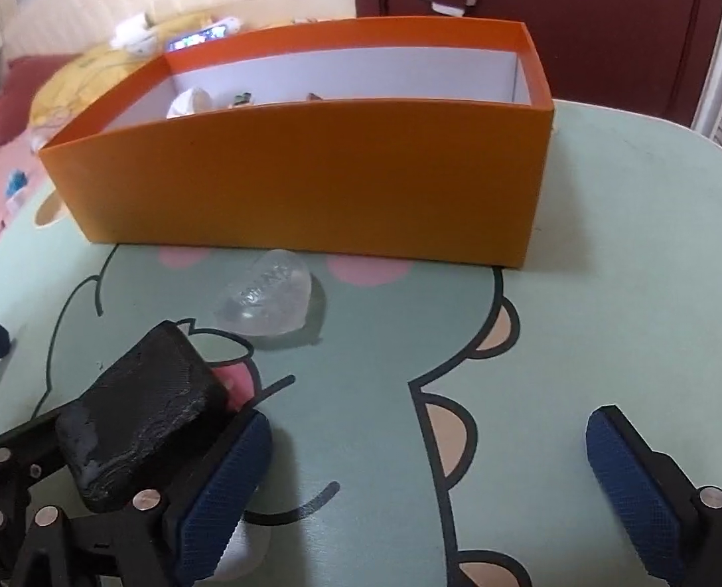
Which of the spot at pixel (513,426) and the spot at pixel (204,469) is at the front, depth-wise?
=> spot at pixel (204,469)
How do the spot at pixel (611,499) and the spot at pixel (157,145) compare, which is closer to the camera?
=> spot at pixel (611,499)
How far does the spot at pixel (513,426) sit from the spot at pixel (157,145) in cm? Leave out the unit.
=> 15.9
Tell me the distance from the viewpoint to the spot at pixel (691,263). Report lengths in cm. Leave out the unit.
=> 14.0
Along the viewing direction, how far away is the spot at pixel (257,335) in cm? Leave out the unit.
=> 14.6
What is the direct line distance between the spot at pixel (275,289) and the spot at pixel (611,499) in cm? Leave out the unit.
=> 13.1
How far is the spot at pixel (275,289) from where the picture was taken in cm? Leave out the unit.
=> 15.2
